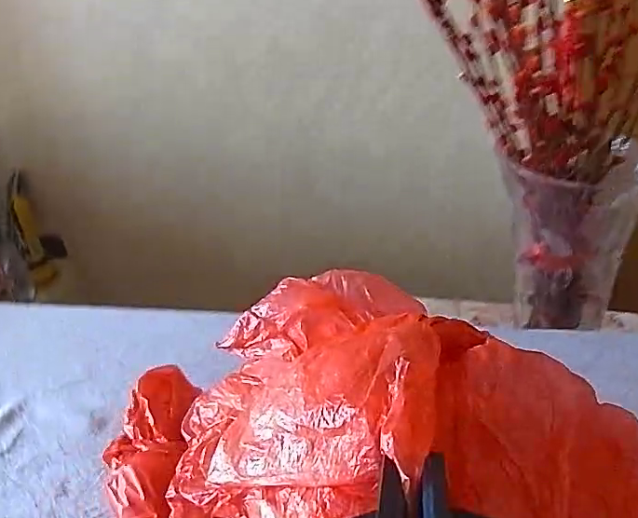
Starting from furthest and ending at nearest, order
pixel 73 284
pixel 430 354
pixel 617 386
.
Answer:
1. pixel 73 284
2. pixel 617 386
3. pixel 430 354

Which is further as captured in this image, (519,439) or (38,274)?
(38,274)

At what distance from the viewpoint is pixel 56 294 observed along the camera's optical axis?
1127 mm

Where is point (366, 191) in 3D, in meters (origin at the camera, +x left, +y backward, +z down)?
(-0.070, -0.870, -0.103)

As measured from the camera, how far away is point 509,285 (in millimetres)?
882

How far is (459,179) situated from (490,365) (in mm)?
713

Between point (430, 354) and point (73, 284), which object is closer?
point (430, 354)

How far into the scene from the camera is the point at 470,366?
134 millimetres

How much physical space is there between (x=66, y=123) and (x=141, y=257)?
0.295 m

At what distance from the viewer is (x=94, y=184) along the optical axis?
3.291 feet

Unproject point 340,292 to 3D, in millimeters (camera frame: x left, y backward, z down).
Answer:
(-7, -196, 11)

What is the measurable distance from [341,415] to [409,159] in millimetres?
725

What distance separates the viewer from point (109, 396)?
0.320m

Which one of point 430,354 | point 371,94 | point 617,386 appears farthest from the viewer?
point 371,94

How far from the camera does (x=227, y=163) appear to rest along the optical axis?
91.0 cm

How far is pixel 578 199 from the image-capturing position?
0.405m

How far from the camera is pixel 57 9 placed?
2.725ft

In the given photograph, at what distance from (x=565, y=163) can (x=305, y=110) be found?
1.633 ft

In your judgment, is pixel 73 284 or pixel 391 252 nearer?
pixel 391 252

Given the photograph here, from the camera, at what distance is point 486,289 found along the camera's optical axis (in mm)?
900

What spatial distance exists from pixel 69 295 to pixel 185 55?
0.598 metres

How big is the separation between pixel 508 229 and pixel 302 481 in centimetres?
76.6

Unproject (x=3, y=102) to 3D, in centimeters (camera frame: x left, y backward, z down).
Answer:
(61.3, -96.0, -31.0)
